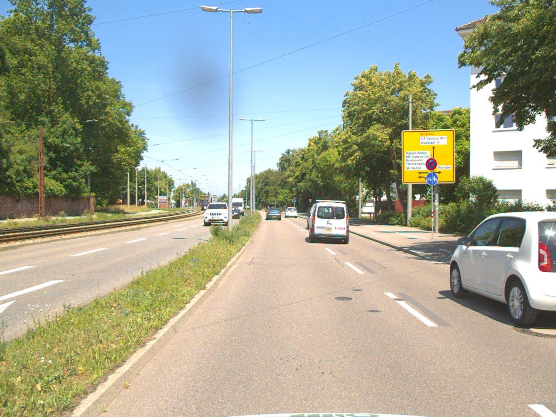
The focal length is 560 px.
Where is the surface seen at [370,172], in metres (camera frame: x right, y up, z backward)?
(8.76, 3.18, -52.45)

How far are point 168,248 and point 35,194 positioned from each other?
3920 centimetres

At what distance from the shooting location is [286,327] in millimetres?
6998

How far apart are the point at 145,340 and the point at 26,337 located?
1147 millimetres

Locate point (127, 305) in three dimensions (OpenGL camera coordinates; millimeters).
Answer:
(-2020, -1238, -7629)

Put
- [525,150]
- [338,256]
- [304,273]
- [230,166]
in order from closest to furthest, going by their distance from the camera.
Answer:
[304,273] < [338,256] < [230,166] < [525,150]

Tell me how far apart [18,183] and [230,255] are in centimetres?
4076

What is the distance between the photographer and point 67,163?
60.8 meters

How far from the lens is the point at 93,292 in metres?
9.49

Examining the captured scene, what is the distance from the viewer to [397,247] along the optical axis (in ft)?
73.7

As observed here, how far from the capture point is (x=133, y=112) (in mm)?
76621

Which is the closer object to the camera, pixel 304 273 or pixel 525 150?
pixel 304 273

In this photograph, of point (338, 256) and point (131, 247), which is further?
point (131, 247)

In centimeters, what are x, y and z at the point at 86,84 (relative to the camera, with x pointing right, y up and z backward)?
(-2187, 1349, -6518)

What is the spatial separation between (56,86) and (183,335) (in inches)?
2544

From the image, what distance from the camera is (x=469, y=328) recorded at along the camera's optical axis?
6990 mm

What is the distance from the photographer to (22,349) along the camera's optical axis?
16.8ft

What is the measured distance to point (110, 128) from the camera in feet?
237

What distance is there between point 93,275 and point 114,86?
67091 mm

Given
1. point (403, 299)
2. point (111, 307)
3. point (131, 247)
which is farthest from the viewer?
point (131, 247)

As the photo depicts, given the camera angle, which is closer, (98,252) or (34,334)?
(34,334)

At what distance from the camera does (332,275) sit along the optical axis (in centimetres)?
1242

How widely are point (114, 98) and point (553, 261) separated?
238 ft
